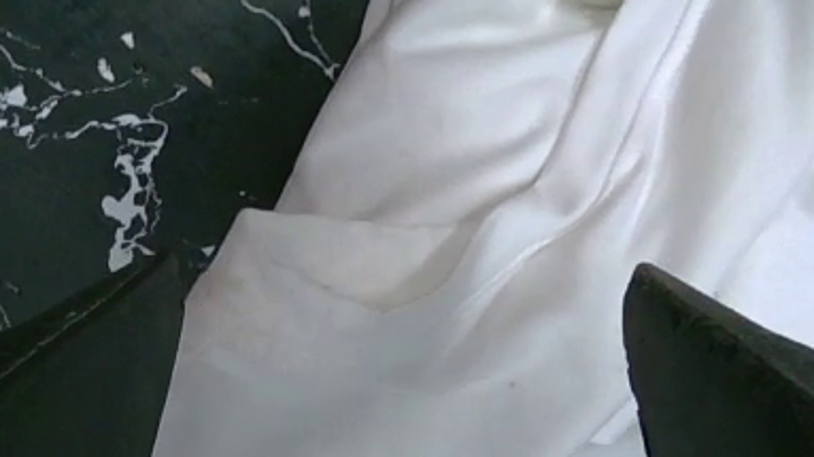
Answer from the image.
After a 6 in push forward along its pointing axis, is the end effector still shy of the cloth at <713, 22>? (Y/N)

N

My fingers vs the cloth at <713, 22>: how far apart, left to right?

Just about 0.08 m right.

